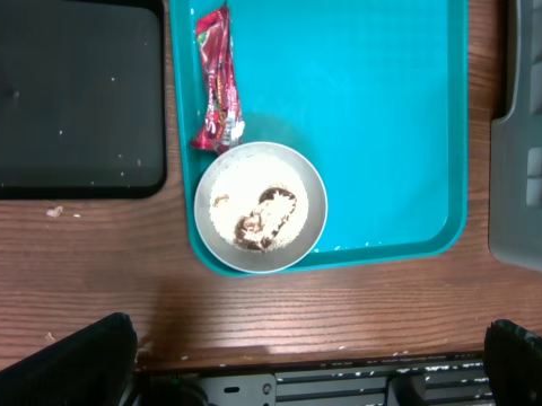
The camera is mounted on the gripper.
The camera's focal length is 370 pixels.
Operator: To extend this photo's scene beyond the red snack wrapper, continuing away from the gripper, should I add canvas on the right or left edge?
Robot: left
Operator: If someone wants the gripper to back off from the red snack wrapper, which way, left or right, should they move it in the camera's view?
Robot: right
